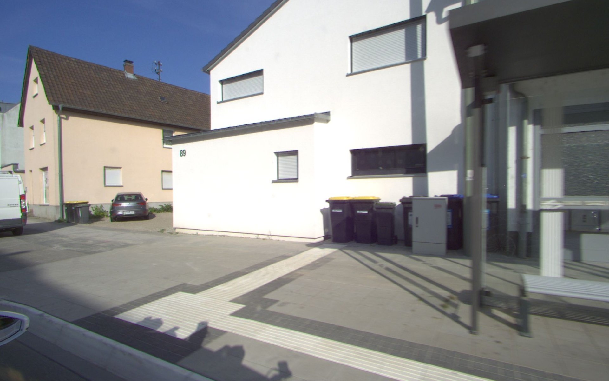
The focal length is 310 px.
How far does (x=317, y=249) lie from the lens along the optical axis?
22.2 feet

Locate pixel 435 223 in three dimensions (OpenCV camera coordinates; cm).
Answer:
(245, 49, 586)

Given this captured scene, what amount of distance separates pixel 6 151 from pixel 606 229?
129 ft

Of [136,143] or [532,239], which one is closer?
[532,239]

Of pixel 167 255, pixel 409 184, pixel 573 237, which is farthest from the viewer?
pixel 409 184

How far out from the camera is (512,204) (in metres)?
5.51

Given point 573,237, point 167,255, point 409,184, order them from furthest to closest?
point 409,184 > point 167,255 > point 573,237

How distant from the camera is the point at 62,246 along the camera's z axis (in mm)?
8996

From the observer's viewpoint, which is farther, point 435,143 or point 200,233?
point 200,233

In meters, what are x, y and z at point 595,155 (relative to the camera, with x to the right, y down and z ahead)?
(4.76, -0.64, 5.11)

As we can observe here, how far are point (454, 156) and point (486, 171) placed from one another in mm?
3857

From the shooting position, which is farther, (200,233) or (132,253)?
(200,233)

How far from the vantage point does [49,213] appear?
17.9 m

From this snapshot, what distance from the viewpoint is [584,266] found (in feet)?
16.3

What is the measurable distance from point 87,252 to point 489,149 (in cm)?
894

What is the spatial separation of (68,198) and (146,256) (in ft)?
46.7

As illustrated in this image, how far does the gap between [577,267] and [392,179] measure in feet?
12.3

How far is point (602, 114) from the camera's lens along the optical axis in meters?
4.97

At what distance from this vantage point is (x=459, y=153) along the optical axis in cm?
683

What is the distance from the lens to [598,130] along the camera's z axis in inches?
197

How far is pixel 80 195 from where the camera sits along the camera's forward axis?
1782 cm

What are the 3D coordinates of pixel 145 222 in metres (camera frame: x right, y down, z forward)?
(-7.43, 1.18, 14.51)

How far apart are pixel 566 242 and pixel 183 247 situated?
289 inches
